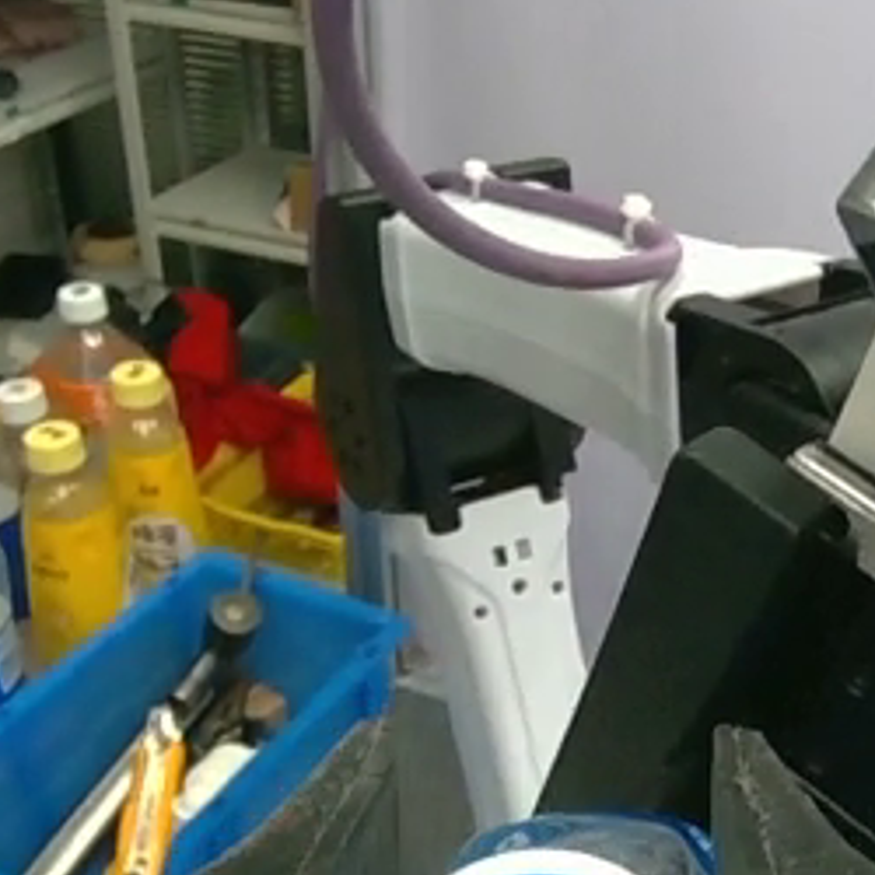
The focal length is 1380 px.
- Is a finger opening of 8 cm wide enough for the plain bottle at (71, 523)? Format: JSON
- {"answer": true}
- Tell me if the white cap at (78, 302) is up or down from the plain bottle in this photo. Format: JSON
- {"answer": "up"}
